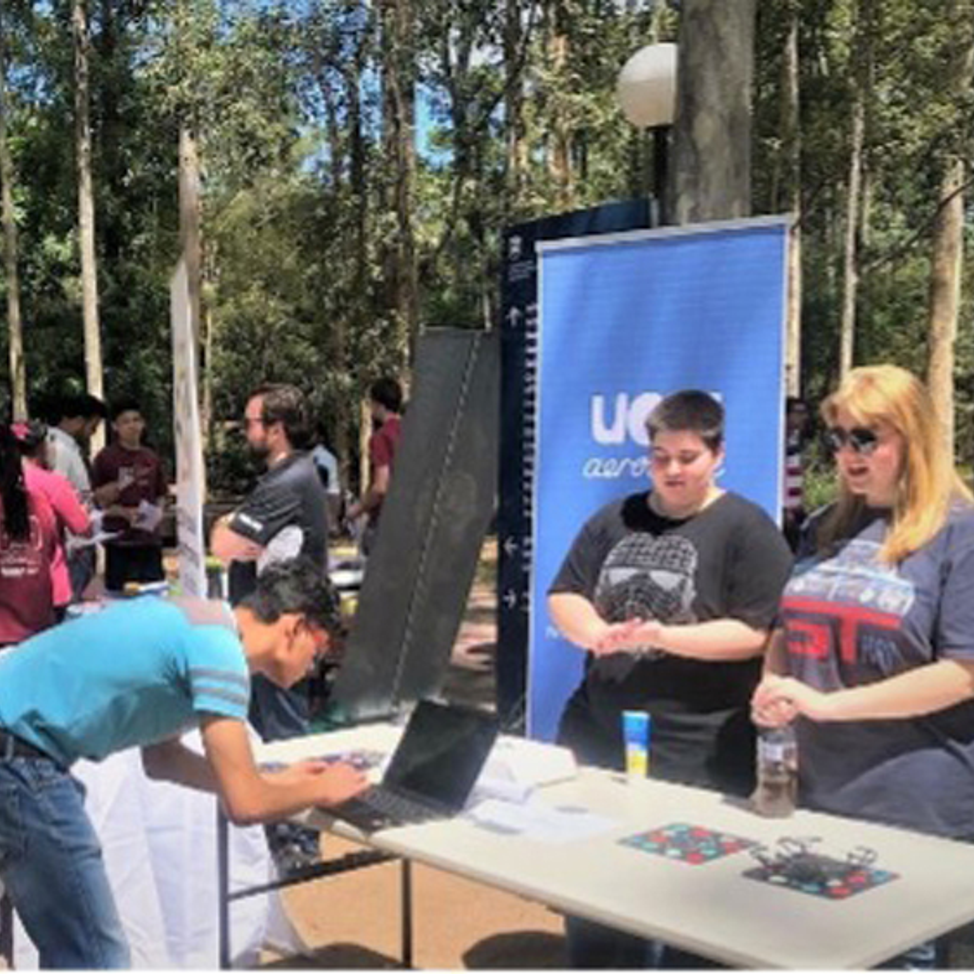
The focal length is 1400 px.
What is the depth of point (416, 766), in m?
2.898
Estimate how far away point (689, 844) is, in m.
2.590
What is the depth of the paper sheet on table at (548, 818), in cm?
277.7
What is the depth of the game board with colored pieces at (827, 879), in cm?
235.7
